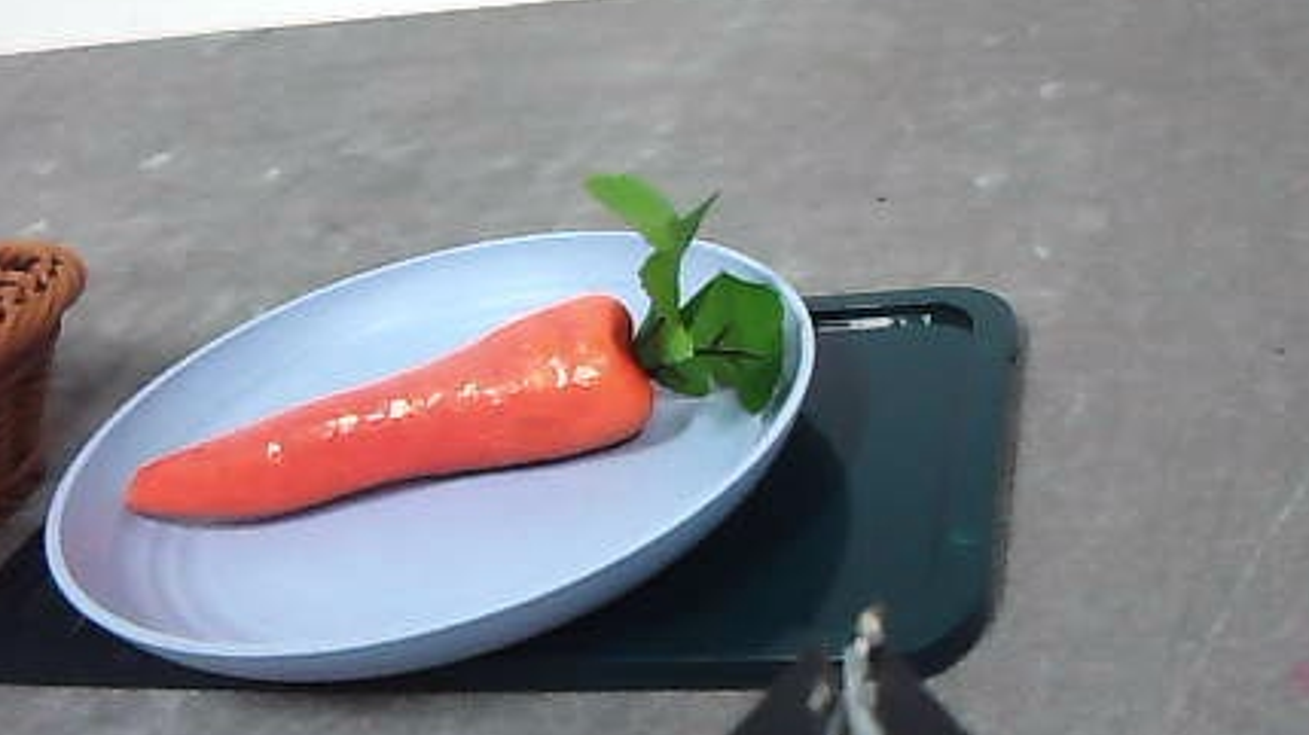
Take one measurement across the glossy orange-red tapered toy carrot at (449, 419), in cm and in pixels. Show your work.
Real size ≈ 13.5 cm
Edges: (156, 517), (636, 357)
Size in pixels = √((636 − 156)² + (517 − 357)²) = 506 px
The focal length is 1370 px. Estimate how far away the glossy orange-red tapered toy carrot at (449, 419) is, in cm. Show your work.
Distance from the camera = focal length × real size / size in pixels = 1370 × 13.5 / 506 = 36.6 cm
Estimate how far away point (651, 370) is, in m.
0.375
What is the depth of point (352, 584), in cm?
34.9
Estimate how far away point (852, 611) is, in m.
0.319
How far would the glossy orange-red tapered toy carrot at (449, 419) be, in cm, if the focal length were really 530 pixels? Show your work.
Distance from the camera = focal length × real size / size in pixels = 530 × 13.5 / 506 = 14.1 cm
